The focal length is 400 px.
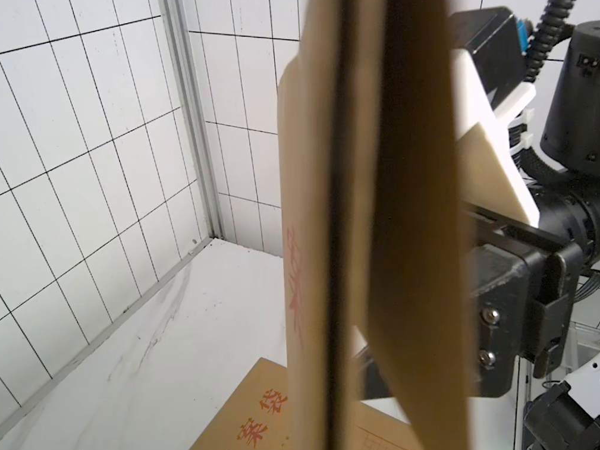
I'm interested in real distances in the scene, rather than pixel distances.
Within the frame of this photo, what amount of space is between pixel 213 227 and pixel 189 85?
0.32 meters

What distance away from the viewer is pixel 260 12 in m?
0.69

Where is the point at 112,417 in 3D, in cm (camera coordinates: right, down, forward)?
(-28.8, 27.8, 60.8)

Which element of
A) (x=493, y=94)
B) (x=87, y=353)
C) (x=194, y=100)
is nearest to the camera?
(x=493, y=94)

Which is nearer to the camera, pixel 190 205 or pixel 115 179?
pixel 115 179

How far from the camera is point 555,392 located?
0.45m

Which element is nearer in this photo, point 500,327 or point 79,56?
point 500,327

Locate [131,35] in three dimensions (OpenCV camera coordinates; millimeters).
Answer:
(-288, -302, 710)

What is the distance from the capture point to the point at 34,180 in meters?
0.61

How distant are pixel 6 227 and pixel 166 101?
1.173 ft

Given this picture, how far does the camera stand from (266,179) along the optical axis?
870mm

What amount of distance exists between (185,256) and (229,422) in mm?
444

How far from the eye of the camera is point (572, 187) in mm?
211

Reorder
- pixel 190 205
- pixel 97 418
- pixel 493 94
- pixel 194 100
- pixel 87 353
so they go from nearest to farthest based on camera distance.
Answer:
1. pixel 493 94
2. pixel 97 418
3. pixel 87 353
4. pixel 194 100
5. pixel 190 205

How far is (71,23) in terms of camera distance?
61.6cm

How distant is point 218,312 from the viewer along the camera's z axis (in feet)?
2.54

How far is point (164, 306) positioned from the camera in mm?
795

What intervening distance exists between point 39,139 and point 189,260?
0.40 m

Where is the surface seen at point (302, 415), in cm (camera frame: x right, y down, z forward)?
(0.1, 3.7, 8.1)

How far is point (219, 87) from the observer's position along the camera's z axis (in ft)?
2.65

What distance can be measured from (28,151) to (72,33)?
0.18 m

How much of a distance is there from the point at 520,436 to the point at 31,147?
2.652 feet

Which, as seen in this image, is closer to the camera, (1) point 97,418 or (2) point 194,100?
(1) point 97,418
